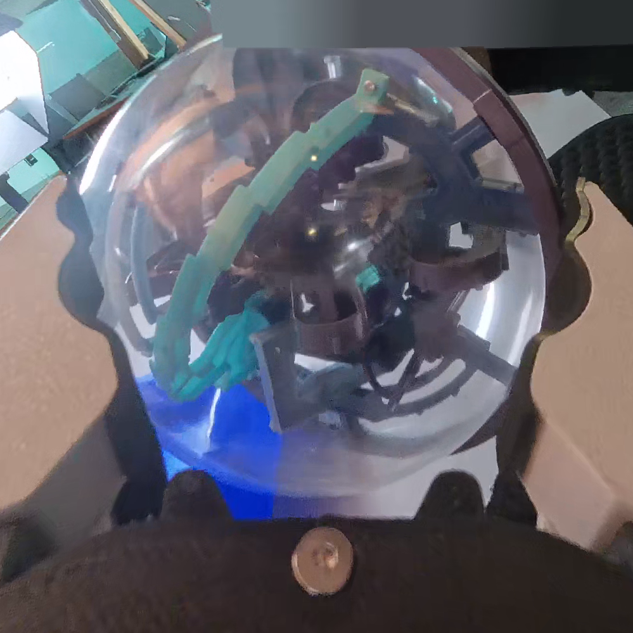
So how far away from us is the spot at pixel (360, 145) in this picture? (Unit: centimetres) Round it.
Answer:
11 cm
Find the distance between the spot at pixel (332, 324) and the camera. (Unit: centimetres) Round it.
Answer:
13 cm
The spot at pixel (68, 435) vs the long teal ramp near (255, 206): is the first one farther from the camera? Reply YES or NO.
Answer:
NO
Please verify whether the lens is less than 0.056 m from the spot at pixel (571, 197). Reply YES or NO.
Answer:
NO
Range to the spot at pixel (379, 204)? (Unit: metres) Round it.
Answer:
0.12 m
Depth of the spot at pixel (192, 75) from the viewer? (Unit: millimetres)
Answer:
116 mm
